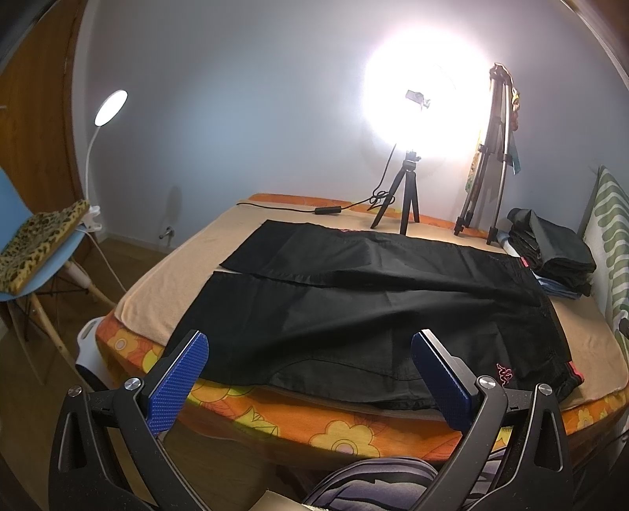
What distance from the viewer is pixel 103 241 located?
1165 millimetres

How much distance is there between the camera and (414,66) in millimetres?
441

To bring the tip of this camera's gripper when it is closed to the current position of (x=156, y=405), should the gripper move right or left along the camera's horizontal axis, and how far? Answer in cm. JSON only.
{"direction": "left", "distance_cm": 5.0}

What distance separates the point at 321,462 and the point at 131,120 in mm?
1324

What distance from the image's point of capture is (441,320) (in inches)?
11.61

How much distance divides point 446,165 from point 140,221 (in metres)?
1.368

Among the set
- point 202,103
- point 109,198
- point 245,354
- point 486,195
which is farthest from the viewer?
point 109,198

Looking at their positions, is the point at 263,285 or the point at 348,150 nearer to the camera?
the point at 263,285

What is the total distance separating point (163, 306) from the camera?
1.089 feet

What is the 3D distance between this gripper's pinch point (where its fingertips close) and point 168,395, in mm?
83

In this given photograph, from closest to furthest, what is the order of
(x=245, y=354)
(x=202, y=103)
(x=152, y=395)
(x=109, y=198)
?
(x=152, y=395)
(x=245, y=354)
(x=202, y=103)
(x=109, y=198)

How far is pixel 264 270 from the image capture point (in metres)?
0.408

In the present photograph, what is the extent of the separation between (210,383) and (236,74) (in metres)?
0.824

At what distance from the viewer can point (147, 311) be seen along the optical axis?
318 millimetres

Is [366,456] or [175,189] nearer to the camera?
[366,456]

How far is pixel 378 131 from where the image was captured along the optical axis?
1.914 ft

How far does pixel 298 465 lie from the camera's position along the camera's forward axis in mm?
220

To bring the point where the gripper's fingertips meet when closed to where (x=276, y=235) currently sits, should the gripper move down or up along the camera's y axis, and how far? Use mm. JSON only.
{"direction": "up", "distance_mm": 89}

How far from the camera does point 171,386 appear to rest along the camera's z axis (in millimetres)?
68

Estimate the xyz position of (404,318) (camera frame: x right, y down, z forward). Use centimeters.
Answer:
(12.1, 7.5, 28.9)

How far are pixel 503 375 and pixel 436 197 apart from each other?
1.785 feet

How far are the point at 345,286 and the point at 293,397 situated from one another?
189 millimetres

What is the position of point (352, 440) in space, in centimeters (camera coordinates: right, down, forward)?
(4.1, 17.4, 18.6)

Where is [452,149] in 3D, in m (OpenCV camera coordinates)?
(0.398, -0.312, 0.539)

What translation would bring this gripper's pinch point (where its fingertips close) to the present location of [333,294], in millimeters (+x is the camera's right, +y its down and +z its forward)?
(34, 14, 221)

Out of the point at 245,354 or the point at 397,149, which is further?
the point at 397,149

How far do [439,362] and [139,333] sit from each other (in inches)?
14.67
